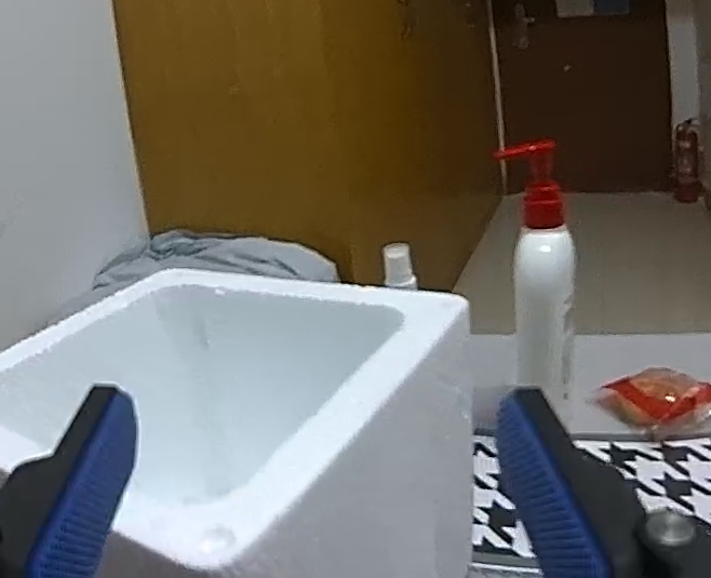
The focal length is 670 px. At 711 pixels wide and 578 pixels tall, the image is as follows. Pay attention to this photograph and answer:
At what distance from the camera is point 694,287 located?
2.36 metres

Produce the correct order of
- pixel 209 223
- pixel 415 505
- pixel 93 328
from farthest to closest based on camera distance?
pixel 209 223 → pixel 93 328 → pixel 415 505

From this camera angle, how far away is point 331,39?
4.743 feet

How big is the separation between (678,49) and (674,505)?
3.63 meters

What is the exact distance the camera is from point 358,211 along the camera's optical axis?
1.65 metres

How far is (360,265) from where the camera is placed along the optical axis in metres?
1.67

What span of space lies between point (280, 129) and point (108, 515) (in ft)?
4.89

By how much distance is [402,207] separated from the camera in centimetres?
200.7

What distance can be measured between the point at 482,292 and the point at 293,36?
4.837 ft

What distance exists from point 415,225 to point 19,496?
81.45 inches

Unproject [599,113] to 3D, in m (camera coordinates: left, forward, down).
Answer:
(-1.421, 3.558, -0.982)

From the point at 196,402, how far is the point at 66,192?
4.195 ft

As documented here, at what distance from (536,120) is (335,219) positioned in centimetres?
253.8

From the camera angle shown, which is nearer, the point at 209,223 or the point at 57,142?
the point at 57,142

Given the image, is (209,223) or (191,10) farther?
(209,223)

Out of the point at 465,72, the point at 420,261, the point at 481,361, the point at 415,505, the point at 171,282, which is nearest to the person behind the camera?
the point at 415,505

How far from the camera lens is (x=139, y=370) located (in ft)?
1.07

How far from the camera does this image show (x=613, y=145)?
141.53 inches

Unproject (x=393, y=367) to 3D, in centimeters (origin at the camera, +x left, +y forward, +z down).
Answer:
(-1.4, 23.2, 2.8)

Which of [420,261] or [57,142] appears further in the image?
[420,261]

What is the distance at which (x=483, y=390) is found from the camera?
51.2 cm

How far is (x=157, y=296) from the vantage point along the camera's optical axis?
0.34 meters

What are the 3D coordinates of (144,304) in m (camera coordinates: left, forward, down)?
(0.108, 0.330, 0.009)
